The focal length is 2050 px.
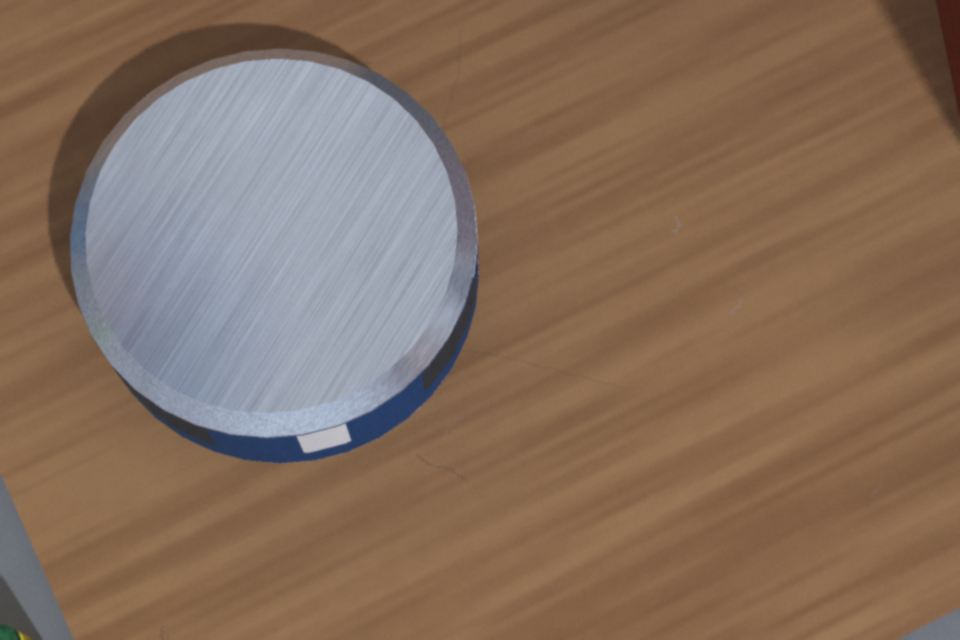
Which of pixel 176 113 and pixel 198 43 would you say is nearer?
pixel 176 113

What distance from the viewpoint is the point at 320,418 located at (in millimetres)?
415

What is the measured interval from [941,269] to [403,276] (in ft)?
0.41

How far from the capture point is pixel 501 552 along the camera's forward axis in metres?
0.44

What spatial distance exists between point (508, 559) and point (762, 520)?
0.06 meters

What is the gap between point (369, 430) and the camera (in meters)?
0.43

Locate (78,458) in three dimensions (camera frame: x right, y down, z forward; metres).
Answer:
(-0.088, 0.030, 0.446)

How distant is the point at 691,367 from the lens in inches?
17.73

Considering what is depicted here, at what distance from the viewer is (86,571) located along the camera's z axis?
440 millimetres

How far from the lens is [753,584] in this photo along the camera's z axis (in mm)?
437

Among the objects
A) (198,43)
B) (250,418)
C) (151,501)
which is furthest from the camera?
(198,43)

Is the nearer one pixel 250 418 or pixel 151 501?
pixel 250 418

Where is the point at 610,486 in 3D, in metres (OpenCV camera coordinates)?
(0.028, 0.036, 0.443)

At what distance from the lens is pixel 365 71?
43.6 cm

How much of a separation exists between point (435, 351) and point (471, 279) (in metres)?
0.02

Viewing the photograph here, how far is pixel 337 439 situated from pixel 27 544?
0.07 metres

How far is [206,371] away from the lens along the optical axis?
415mm
